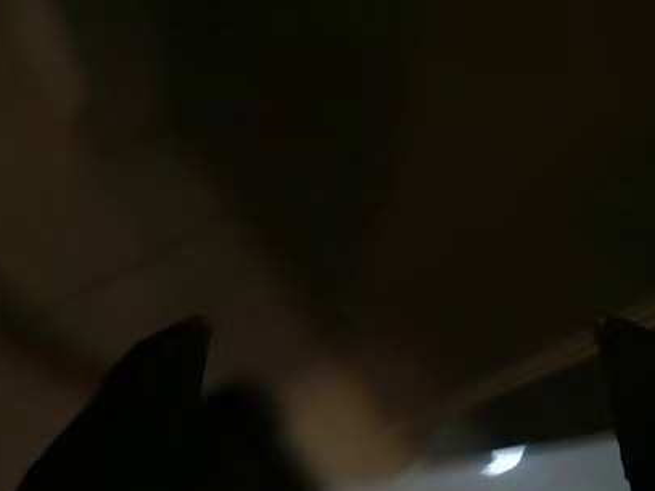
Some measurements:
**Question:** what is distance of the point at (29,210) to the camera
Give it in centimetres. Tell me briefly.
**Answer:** About 86.7 cm from the camera.

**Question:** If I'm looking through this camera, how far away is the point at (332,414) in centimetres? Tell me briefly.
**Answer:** I'd estimate 83.7 cm.

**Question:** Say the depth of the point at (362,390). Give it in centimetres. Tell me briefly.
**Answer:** Estimated at 83.3 cm.

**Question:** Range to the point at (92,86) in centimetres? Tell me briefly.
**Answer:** Roughly 90.8 cm from the viewpoint.

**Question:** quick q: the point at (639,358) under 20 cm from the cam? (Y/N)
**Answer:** Y

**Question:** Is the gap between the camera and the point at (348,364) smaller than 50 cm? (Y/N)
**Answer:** N

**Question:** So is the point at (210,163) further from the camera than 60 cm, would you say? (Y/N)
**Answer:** Y

